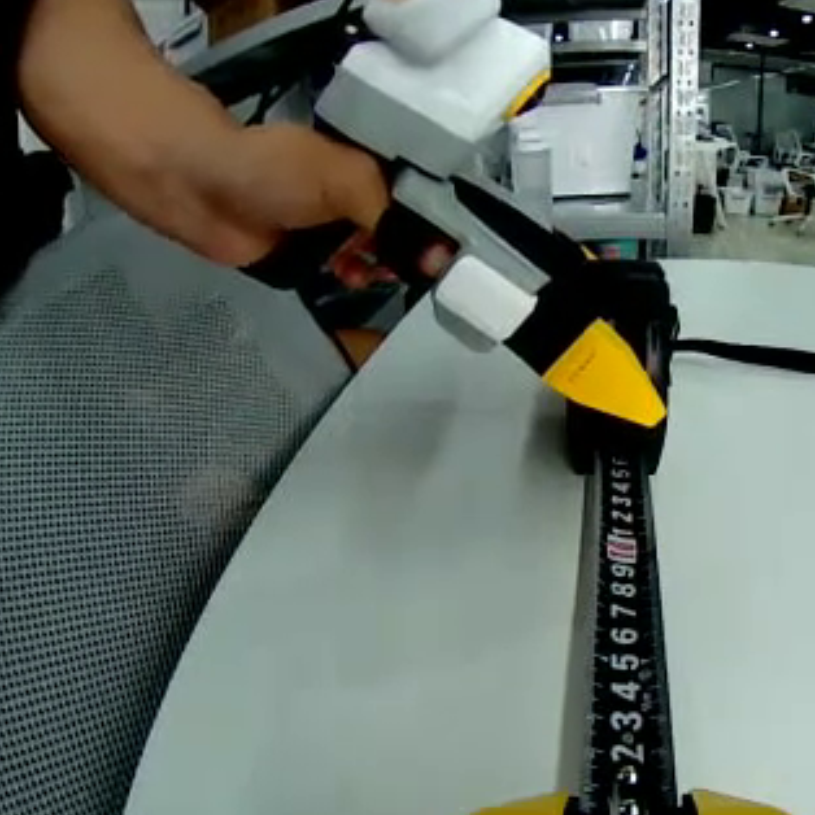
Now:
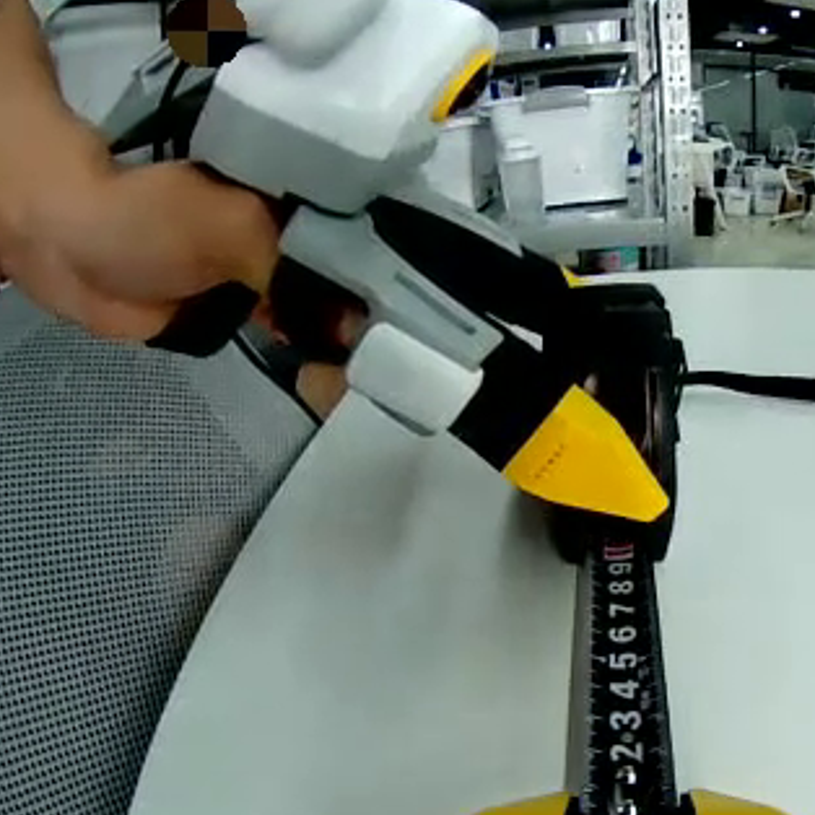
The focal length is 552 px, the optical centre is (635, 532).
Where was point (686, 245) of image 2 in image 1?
[684, 240]
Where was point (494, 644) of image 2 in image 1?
[519, 535]
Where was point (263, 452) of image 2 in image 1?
[303, 395]
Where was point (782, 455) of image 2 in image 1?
[759, 410]
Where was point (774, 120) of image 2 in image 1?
[780, 123]
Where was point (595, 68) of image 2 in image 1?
[605, 64]
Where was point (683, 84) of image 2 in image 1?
[691, 87]
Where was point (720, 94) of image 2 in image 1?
[727, 94]
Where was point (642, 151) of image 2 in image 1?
[647, 148]
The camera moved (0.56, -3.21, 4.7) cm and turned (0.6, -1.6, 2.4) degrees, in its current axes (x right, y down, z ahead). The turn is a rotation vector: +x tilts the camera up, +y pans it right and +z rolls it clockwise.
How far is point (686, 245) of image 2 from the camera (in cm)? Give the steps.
Match in image 1: (684, 240)
Lens distortion: too large to triangulate
Depth by eye ≈ 89.0 cm
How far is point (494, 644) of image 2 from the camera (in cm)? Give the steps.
Match in image 1: (519, 535)
Lens distortion: small
Corrected for the turn = (519, 535) rotated by (-0.6, 1.6, -2.4) degrees = (535, 545)
Shift in y = 545 - 644 = -99 px
Pixels from centre = 545 - 532 = 13 px
Depth = (focal length * move down - pixels from centre * move ahead) / shift = (552 * (-3.21) - 13 * 4.7) / (-99) = (-1771.92 - 61.1) / (-99) = -1833.02 / (-99) = 18.5 cm
